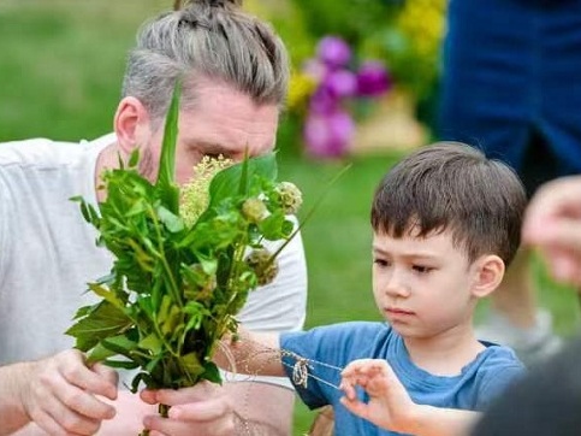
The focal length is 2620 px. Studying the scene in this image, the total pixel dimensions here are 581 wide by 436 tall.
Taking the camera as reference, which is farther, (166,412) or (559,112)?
(559,112)

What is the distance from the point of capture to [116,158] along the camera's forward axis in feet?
16.7

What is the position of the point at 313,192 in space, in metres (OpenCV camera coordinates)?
(0.10, -0.11, 11.36)

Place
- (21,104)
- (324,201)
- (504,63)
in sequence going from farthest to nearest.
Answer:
(21,104), (324,201), (504,63)

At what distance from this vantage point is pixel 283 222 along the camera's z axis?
3.93 meters

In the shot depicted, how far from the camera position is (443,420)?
12.5ft

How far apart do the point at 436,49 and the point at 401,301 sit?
8577mm

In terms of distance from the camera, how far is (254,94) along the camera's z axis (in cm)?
498

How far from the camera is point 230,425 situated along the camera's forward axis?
13.4ft

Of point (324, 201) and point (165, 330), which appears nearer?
point (165, 330)

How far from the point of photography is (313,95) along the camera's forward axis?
40.4ft

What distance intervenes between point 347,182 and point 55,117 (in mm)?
1857

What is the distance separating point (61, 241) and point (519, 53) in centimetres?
277

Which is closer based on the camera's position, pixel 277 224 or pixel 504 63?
pixel 277 224

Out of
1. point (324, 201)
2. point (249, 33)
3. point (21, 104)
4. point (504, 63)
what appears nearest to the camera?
point (249, 33)

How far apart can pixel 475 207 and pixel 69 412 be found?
30.4 inches

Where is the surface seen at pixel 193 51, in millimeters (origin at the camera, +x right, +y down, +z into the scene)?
(-189, -324, 5080)

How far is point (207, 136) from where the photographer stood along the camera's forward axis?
491 cm

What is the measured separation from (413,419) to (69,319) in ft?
4.56

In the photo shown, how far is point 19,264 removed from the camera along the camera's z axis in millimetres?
5050

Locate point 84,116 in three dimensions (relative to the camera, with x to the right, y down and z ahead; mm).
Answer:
(-1026, -507, 13052)

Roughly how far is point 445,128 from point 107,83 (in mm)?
6477

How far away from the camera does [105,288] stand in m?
3.97
